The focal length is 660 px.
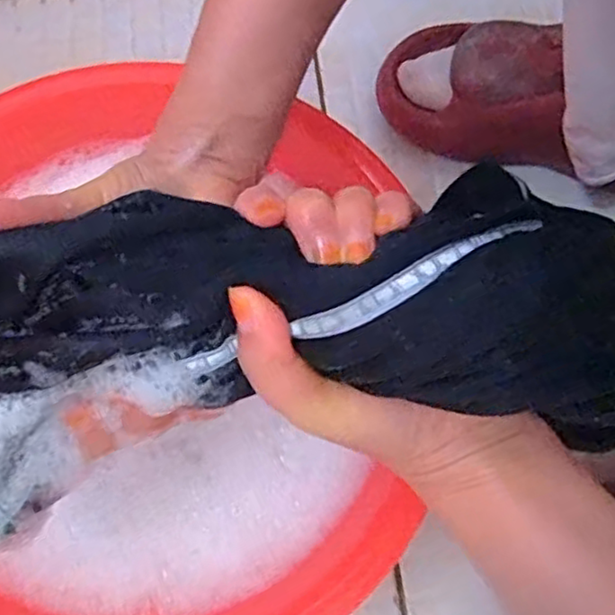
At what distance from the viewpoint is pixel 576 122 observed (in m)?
0.434

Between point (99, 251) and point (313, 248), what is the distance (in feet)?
0.247

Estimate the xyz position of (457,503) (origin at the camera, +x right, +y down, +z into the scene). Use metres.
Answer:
(0.053, 0.070, 0.246)

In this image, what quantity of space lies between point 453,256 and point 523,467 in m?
0.086

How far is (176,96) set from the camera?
302mm

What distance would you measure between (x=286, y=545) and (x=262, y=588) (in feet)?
0.081

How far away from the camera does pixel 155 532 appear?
35.5 cm

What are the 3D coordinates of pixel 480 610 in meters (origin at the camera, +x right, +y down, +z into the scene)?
(0.104, 0.185, 0.417)

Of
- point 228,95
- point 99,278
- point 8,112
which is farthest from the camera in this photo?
point 8,112

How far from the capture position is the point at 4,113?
39.0cm

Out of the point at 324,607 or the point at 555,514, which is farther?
the point at 324,607

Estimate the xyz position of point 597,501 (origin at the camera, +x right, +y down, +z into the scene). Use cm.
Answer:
(9.9, 6.7, 23.9)

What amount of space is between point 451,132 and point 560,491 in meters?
0.319

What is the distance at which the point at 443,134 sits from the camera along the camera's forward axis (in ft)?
1.638

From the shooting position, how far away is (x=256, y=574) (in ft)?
1.146

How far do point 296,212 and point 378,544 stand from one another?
0.593 ft

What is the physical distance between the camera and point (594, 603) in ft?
0.737

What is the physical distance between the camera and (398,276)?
212mm

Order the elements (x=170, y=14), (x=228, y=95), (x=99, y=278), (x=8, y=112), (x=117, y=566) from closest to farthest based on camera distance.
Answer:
(x=99, y=278), (x=228, y=95), (x=117, y=566), (x=8, y=112), (x=170, y=14)

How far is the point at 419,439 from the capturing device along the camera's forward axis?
0.807 ft

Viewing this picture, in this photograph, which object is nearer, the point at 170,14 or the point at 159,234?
the point at 159,234

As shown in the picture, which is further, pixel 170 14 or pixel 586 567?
pixel 170 14

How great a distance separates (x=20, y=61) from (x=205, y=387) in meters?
0.416
